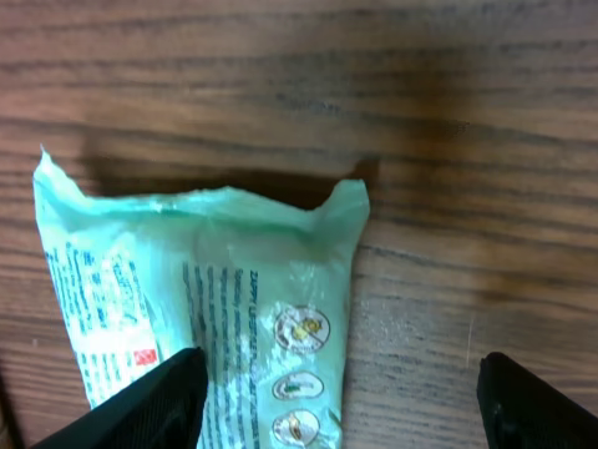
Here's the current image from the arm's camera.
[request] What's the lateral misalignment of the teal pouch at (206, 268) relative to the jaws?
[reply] left 30 mm
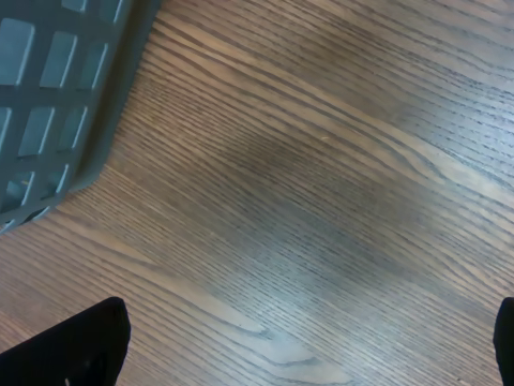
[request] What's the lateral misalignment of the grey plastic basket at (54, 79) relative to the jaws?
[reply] left 120 mm
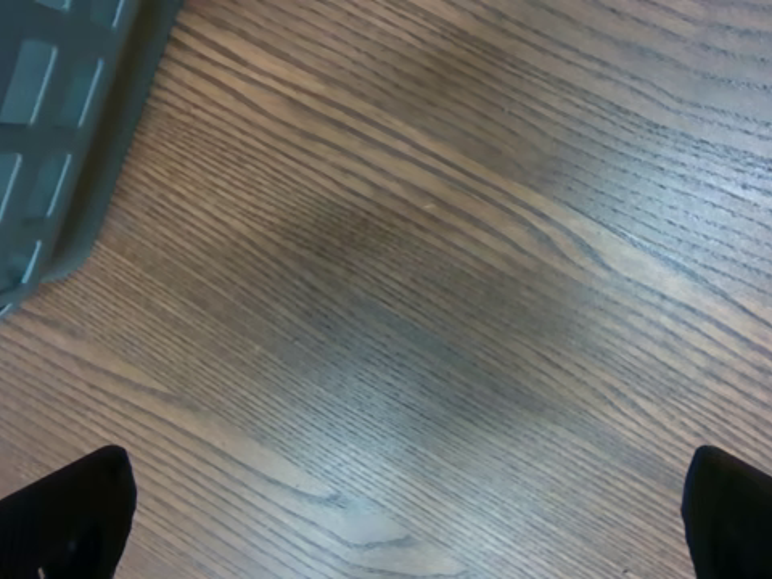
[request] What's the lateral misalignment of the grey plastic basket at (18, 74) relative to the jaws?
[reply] left 119 mm
